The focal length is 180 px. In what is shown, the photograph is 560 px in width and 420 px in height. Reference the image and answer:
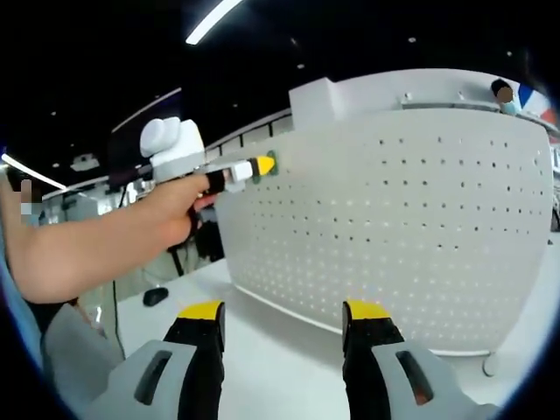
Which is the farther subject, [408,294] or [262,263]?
[262,263]

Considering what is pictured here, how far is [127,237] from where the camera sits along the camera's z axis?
0.432 feet

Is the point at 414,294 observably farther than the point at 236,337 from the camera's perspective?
No

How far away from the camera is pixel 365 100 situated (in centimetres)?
209.0

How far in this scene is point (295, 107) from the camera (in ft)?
8.675

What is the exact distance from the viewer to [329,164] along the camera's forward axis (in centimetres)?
24.8

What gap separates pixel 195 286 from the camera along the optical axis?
1.748ft

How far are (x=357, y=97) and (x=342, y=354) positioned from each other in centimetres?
291.9

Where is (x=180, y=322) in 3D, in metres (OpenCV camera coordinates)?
(-0.057, 0.059, 0.079)

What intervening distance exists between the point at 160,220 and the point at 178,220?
24mm

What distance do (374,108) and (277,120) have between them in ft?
7.533

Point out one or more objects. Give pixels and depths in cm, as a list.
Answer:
- white perforated mounting board [395,236]: 20.9 cm
- white table [262,351]: 28.0 cm

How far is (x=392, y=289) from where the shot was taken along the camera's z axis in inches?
8.74

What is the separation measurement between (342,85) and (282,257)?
2950 mm

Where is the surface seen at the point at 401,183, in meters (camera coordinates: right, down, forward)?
(0.142, -0.040, 0.190)

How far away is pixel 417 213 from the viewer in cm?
18.3

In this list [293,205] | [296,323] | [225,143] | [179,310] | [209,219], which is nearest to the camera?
[293,205]

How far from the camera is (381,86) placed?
1.843 meters
